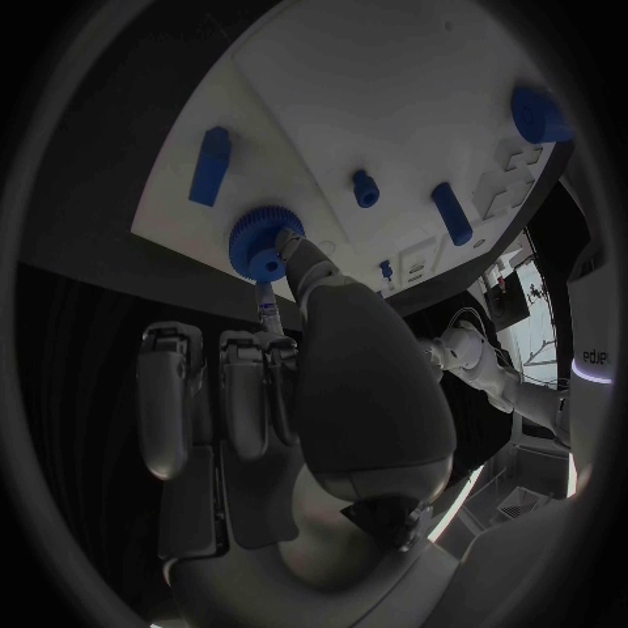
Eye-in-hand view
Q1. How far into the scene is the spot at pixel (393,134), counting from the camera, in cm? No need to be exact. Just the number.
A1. 6

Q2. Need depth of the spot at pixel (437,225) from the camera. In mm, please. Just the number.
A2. 161

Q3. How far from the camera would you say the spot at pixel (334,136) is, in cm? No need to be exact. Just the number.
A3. 7

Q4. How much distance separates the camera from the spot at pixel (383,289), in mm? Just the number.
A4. 313

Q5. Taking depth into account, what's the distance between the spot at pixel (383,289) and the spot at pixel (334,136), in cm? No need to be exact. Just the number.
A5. 28

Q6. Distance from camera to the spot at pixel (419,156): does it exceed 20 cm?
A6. No

